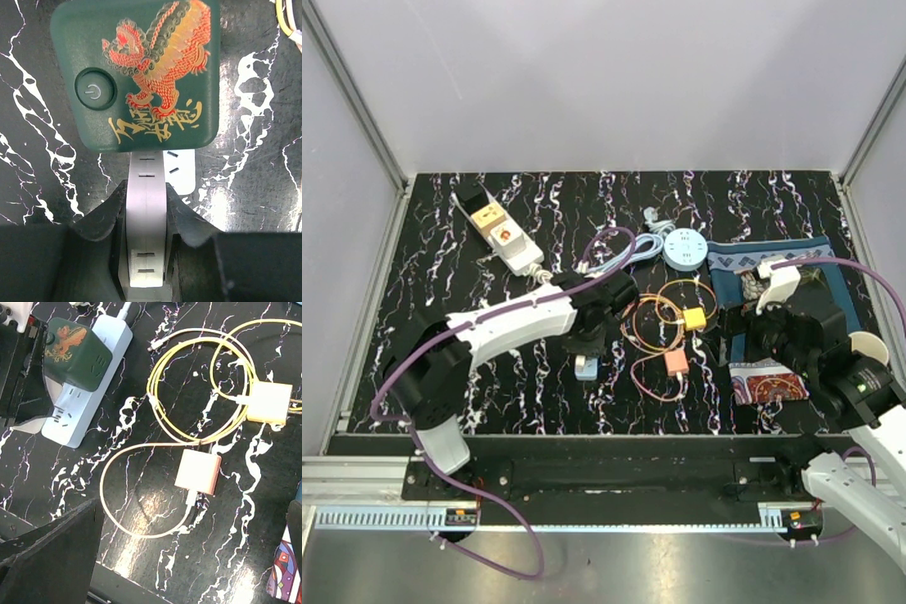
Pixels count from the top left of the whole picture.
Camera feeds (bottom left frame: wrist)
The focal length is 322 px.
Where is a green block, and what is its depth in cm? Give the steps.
Position in the image: (74, 347)
Edges: (66, 382), (85, 325)
Size in the image = √((85 - 66)² + (382 - 325)²) = 60 px
Actual size ≈ 6.4 cm
Distance = focal length · actual size / size in the image = 322 · 6.4 / 60 = 34.3 cm
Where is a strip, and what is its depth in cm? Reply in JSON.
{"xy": [84, 400], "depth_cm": 39.1}
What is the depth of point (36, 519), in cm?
40.8
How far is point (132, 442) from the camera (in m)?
0.398
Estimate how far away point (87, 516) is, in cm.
12.7
